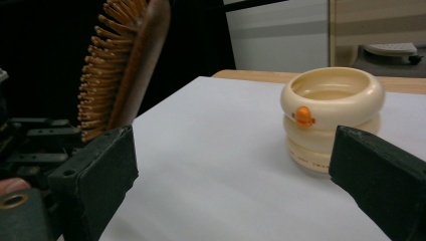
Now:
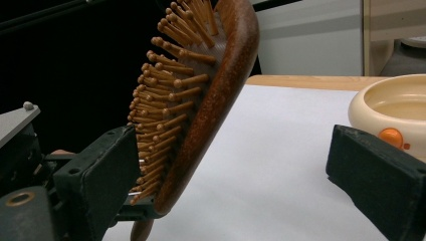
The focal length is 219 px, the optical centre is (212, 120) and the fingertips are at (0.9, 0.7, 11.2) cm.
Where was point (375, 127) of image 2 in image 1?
[294, 107]
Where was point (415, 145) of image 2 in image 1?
[321, 120]
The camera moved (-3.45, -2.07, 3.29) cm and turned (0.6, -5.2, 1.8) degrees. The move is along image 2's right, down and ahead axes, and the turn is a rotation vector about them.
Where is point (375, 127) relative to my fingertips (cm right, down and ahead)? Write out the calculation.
Match in image 1: (294, 107)
Lens distortion: small
With the camera's turn undone = (294, 107) rotated by (-0.6, 5.2, -1.8) degrees = (317, 106)
Parallax in x = 317 - 375 = -58 px
Pixels from centre = 317 - 212 = 105 px
Depth = (focal length * move right - pixels from centre * move ahead) / parallax = (219 * (-3.45) - 105 * 3.29) / (-58) = (-755.55 - 345.45) / (-58) = -1101 / (-58) = 19.0 cm
Right of the camera: about 14.3 cm
Down from the camera: about 0.6 cm
From the fingertips = (right, down, depth) - fingertips = (14.3, 0.6, 19.0) - (0.9, 0.7, 11.2) = (13.4, -0.1, 7.8) cm
Between the fingers? no
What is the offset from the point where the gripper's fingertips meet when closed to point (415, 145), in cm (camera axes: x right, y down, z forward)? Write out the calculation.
Match in image 1: (321, 120)
Lens distortion: small
With the camera's turn undone = (321, 120) rotated by (-0.6, 5.2, -1.8) degrees = (347, 118)
Parallax in x = 347 - 415 = -68 px
Pixels from centre = 347 - 212 = 135 px
Depth = (focal length * move right - pixels from centre * move ahead) / parallax = (219 * (-3.45) - 135 * 3.29) / (-68) = (-755.55 - 444.15) / (-68) = -1199.7 / (-68) = 17.6 cm
Right of the camera: about 16.5 cm
Down from the camera: about 2.0 cm
From the fingertips = (right, down, depth) - fingertips = (16.5, 2.0, 17.6) - (0.9, 0.7, 11.2) = (15.6, 1.3, 6.4) cm
Between the fingers? no
